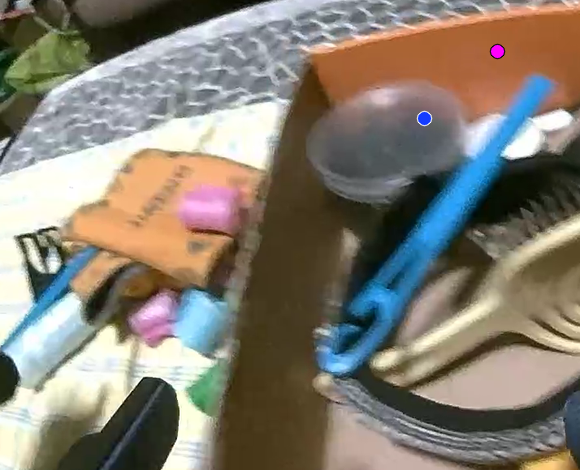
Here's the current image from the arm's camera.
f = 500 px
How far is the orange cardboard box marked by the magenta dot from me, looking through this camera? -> 9.8 in
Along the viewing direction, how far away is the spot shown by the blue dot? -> 9.8 in
